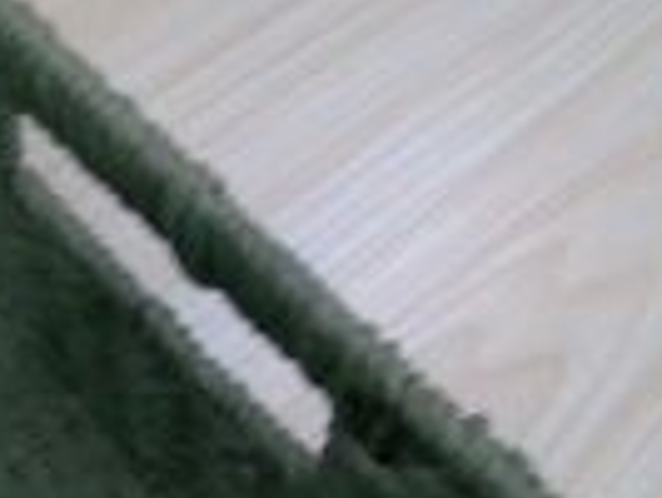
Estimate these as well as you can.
Depth estimate for pixel (x=490, y=12), please.
Answer:
35.1 centimeters
i need the depth for pixel (x=550, y=445)
Answer:
26.7 centimeters
between pixel (x=62, y=122) and pixel (x=574, y=226) which is further from camera
Answer:
pixel (x=574, y=226)
I want to know how far pixel (x=12, y=425) is from the camera.
Answer:
24.5 centimeters
Camera-to-pixel (x=460, y=2) range?
Answer:
35.2 centimeters
How far back from the lens is pixel (x=32, y=450)?
Answer:
24.2 centimeters
